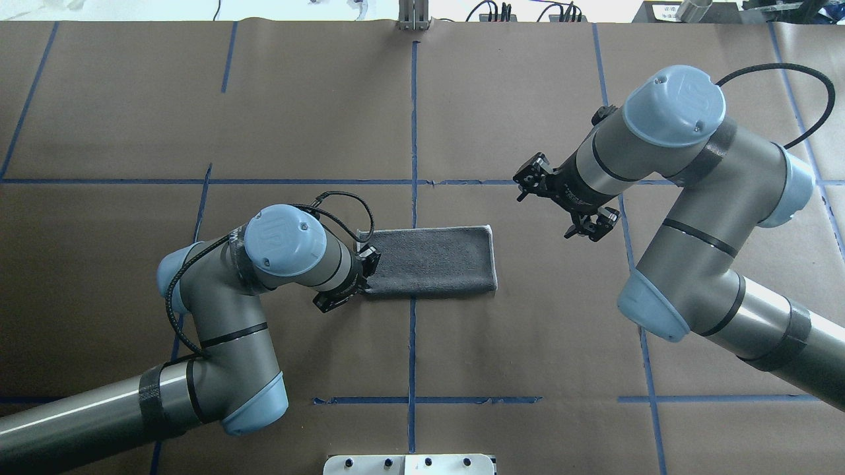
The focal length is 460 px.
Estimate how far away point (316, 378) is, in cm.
76.6
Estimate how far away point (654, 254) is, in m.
0.474
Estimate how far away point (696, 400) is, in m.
0.761
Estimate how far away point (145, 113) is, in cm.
94.1
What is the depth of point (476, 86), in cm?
98.0
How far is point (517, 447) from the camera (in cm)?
73.2
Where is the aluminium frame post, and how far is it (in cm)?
(413, 15), 99.2 cm
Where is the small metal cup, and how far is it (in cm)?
(690, 11), 107.9 cm
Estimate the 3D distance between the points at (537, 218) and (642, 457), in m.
0.430
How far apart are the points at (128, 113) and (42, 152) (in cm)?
17.2
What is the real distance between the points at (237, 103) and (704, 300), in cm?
89.3
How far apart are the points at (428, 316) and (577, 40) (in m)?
0.700
